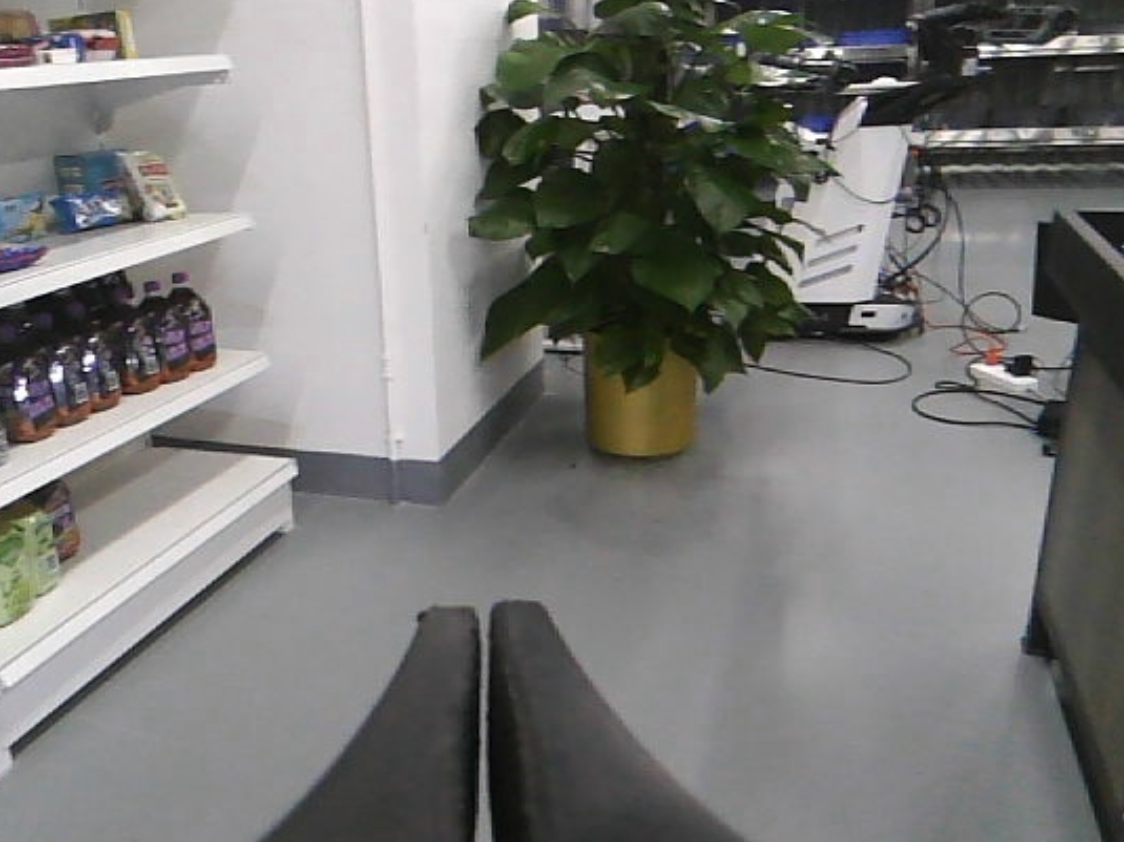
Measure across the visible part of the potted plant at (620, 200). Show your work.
True size ≈ 73.3 cm
Endpoints: (482, 188), (790, 215)
Apparent size = √((790 - 482)² + (215 - 188)²) = 309 px
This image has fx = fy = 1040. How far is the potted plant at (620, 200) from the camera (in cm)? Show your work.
Depth = focal length × true size / apparent size = 1040 × 73.3 / 309 = 246.7 cm
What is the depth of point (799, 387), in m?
3.18
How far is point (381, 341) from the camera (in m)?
2.39
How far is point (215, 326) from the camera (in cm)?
254.2
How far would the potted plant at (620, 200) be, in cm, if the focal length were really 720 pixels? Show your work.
Depth = focal length × true size / apparent size = 720 × 73.3 / 309 = 170.8 cm
